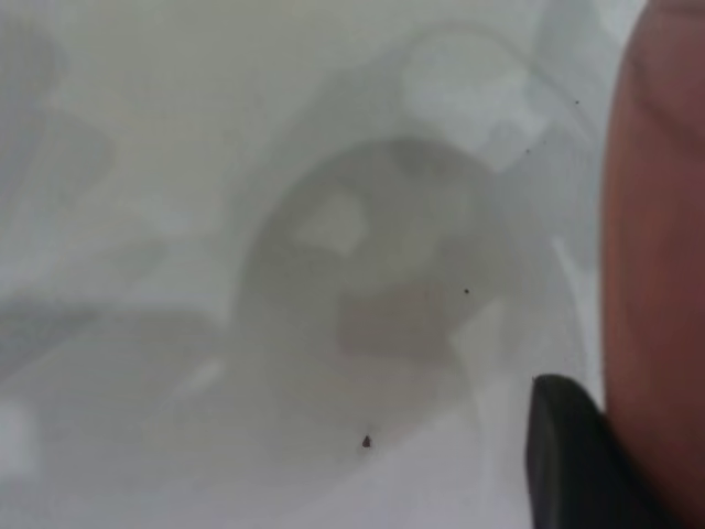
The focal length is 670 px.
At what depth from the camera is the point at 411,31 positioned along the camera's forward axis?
328 millimetres

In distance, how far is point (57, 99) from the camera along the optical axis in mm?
259

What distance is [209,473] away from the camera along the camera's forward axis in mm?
263

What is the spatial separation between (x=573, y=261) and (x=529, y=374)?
65mm

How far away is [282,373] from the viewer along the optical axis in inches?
11.00

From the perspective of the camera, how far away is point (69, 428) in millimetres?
245

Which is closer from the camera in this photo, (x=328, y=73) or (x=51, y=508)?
(x=51, y=508)

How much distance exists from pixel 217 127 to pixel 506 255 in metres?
0.149

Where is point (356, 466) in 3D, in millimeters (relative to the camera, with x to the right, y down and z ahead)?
(-2, 82, 287)

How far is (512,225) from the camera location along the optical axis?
0.336m

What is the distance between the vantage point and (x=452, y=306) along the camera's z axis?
31.6cm

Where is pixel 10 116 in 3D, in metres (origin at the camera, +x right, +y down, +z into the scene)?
(-0.129, -0.058, 0.252)

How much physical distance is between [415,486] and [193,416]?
10.2 cm

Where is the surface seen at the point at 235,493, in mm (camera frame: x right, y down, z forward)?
(-49, 86, 265)

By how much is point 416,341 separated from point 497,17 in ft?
0.571

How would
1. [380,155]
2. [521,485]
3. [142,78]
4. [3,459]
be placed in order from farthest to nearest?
[380,155]
[142,78]
[3,459]
[521,485]

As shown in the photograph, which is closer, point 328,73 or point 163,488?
point 163,488

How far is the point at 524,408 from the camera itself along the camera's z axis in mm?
113

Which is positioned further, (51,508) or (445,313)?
(445,313)

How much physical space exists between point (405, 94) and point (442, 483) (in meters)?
0.180

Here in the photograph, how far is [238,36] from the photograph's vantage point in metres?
0.292

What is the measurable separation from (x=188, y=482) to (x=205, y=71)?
0.545ft

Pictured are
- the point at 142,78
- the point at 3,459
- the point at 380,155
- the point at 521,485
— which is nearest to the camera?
the point at 521,485
